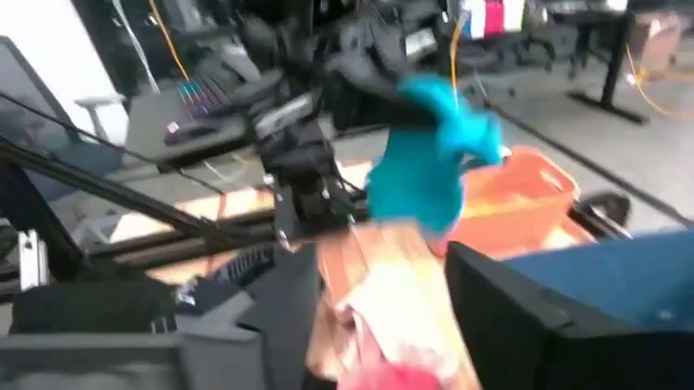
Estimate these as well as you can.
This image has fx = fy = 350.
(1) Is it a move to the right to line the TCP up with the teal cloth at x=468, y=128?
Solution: Yes
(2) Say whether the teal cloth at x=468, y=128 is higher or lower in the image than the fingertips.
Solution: Higher
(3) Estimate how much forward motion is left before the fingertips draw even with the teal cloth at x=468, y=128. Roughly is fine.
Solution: 11 centimeters
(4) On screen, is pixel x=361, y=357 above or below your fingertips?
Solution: Below
